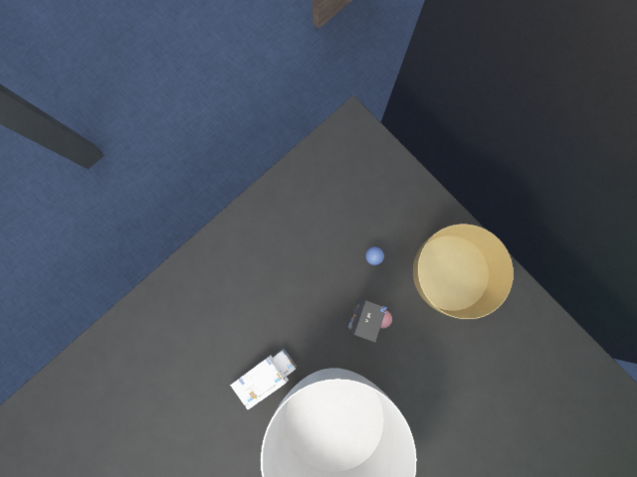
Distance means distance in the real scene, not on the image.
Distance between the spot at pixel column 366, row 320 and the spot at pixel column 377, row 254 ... 189 mm
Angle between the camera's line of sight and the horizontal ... 83°
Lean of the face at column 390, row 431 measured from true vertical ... 8°
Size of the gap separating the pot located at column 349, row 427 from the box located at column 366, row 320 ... 69 mm
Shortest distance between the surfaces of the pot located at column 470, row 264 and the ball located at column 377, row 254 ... 64 mm
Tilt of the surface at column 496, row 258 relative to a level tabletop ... 82°
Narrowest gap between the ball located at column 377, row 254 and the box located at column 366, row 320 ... 79 mm
